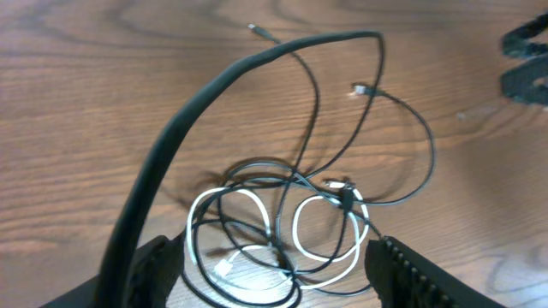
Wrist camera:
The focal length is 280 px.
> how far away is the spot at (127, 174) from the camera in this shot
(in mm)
I'd estimate 314 millimetres.
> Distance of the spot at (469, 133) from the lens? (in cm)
Roughly 43.3 centimetres from the viewpoint.
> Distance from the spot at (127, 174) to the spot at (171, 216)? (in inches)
My estimate is 2.8 inches.
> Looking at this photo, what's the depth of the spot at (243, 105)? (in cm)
About 35.6 centimetres.
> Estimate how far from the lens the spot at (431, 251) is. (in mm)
389 millimetres or so.
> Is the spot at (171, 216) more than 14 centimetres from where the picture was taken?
yep
